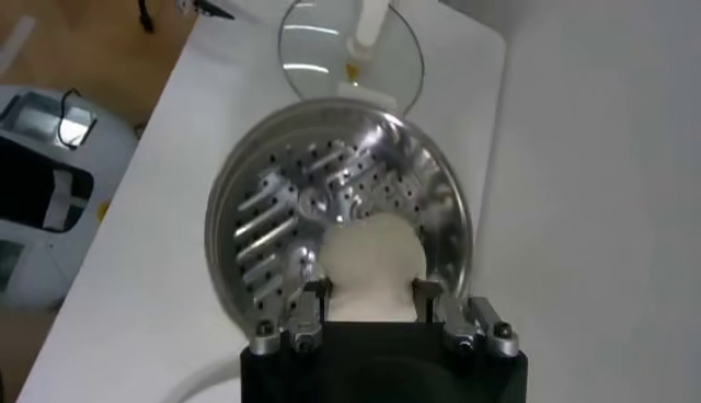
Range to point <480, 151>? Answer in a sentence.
In this image, the depth of point <480, 151> is roughly 73.2 cm.
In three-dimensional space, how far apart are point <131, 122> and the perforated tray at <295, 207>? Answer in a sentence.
The vector from point <131, 122> to the perforated tray at <295, 207> has a length of 107.1 cm.
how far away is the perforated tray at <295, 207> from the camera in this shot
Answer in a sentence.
The z-distance from the camera to the perforated tray at <295, 207> is 44.2 cm.
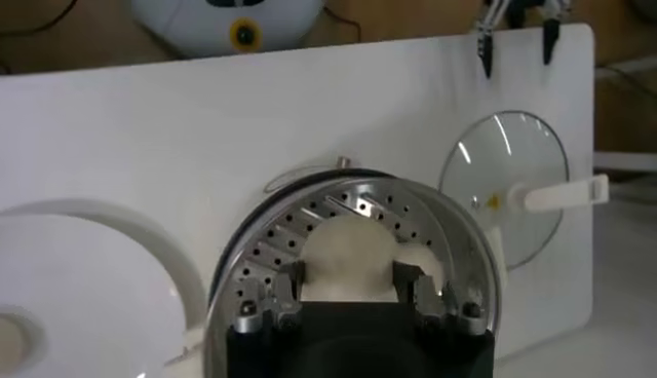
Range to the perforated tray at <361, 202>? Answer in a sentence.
In this image, the depth of the perforated tray at <361, 202> is roughly 37.3 cm.
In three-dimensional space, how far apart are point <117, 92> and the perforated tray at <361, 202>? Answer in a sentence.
The vector from point <117, 92> to the perforated tray at <361, 202> has a length of 33.0 cm.
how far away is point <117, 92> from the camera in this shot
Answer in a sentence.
The z-distance from the camera to point <117, 92> is 41.7 cm.
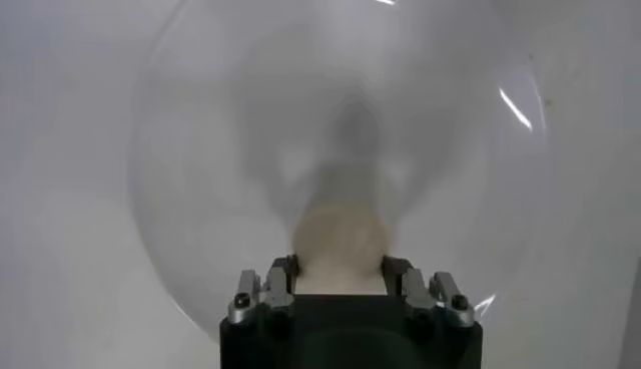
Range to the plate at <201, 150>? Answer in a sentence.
In this image, the depth of the plate at <201, 150> is roughly 24.2 cm.
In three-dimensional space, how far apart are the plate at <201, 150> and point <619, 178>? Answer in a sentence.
The vector from the plate at <201, 150> to point <619, 178> has a length of 36.7 cm.
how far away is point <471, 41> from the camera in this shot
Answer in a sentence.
The z-distance from the camera to point <471, 41> is 26.0 cm.
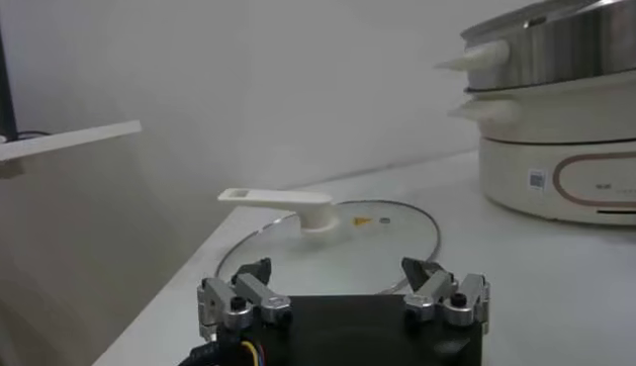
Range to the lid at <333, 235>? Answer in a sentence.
In this image, the depth of the lid at <333, 235> is roughly 43.3 cm.
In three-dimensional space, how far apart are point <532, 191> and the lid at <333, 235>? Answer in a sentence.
The vector from point <532, 191> to the lid at <333, 235> has a length of 23.4 cm.
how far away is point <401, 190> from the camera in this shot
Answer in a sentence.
The z-distance from the camera to point <401, 190> is 58.6 cm.
